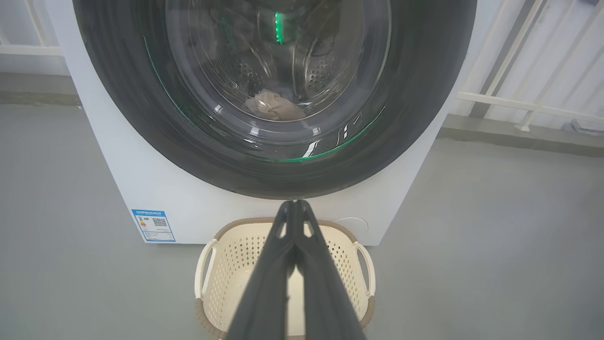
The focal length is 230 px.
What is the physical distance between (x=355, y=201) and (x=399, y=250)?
31.4 centimetres

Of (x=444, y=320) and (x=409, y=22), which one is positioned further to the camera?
(x=444, y=320)

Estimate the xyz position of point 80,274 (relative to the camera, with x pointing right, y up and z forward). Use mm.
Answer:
(-485, -203, 474)

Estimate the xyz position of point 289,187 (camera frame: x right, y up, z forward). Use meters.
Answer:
(-0.024, -0.011, 0.417)

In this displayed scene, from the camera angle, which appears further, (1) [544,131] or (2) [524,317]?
(1) [544,131]

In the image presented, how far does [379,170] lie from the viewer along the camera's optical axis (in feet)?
1.284

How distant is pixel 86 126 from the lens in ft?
3.012

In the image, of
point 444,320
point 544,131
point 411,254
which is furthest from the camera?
point 544,131

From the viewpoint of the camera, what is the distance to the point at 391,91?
34.7cm

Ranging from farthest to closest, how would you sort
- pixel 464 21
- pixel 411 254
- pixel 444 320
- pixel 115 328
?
1. pixel 411 254
2. pixel 444 320
3. pixel 115 328
4. pixel 464 21

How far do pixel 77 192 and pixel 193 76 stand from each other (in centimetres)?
60.4

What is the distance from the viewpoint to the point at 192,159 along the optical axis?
401 millimetres

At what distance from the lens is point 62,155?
29.86 inches

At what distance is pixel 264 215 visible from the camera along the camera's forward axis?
515mm

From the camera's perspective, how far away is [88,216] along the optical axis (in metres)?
0.593

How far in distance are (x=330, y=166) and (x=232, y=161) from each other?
0.171 metres

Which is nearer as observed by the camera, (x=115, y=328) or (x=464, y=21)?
(x=464, y=21)

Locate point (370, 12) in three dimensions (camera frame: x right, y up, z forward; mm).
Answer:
(91, 230, 304)

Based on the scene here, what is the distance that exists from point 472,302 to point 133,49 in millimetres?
871

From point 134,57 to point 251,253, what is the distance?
42.4cm

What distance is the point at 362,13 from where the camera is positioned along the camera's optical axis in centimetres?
31.0

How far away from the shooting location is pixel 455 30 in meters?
0.269

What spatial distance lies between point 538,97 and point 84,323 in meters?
1.832
